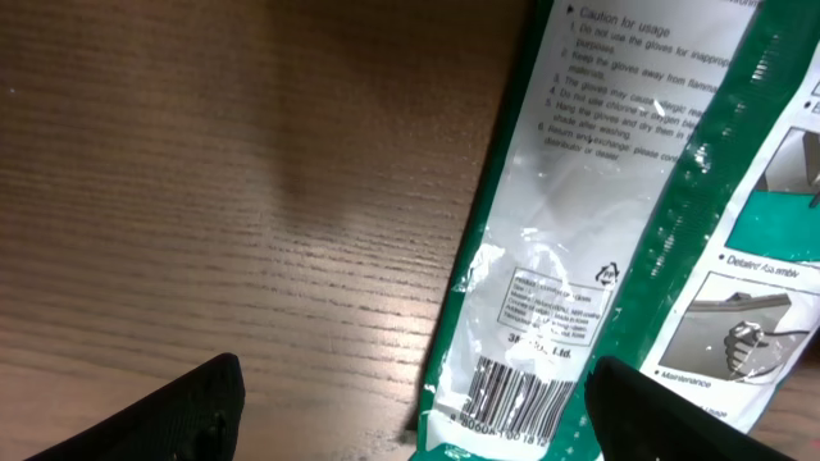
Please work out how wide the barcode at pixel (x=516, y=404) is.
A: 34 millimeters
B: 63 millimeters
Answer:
A: 34 millimeters
